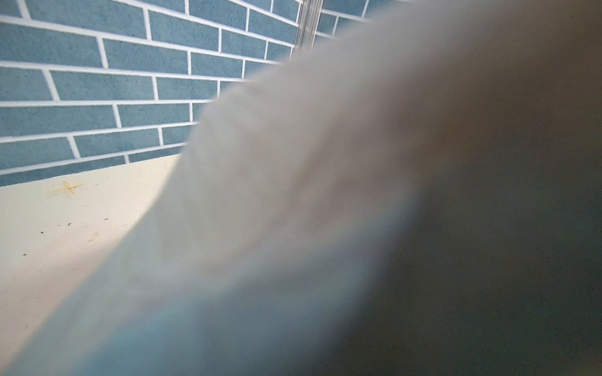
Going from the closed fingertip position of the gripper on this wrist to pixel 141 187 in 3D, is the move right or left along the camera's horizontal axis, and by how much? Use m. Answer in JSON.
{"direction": "left", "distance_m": 0.235}

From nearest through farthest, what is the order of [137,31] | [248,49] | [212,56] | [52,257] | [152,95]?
[52,257] < [137,31] < [152,95] < [212,56] < [248,49]

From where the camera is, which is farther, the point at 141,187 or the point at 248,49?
the point at 248,49

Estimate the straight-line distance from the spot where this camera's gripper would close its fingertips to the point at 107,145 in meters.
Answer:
0.41

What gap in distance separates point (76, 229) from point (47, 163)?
128mm

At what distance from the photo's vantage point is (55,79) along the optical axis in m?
0.27

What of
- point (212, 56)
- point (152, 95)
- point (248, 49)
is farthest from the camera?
point (248, 49)

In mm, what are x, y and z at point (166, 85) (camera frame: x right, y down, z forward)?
(-219, -194, 364)

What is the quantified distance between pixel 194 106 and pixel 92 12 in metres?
0.17

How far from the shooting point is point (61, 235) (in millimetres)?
243

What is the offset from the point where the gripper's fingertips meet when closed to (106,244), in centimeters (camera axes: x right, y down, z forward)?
(-21.9, -0.9, 15.4)

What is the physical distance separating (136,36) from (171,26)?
0.06 meters

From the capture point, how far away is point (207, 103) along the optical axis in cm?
43.5

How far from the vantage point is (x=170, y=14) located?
324 millimetres

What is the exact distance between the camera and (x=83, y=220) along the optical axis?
0.26m

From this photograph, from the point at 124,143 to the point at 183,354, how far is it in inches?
15.65

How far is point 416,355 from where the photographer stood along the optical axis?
0.07 meters

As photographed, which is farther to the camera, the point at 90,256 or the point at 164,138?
the point at 164,138

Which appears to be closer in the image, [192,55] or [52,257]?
[52,257]

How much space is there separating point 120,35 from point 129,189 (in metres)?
0.20

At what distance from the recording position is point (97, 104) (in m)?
0.31

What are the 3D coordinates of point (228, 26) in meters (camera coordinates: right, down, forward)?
(-0.121, -0.314, 0.395)

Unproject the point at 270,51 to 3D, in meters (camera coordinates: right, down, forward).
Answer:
(-0.053, -0.338, 0.494)

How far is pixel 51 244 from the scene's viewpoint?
0.23 meters

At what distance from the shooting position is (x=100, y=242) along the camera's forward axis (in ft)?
0.81
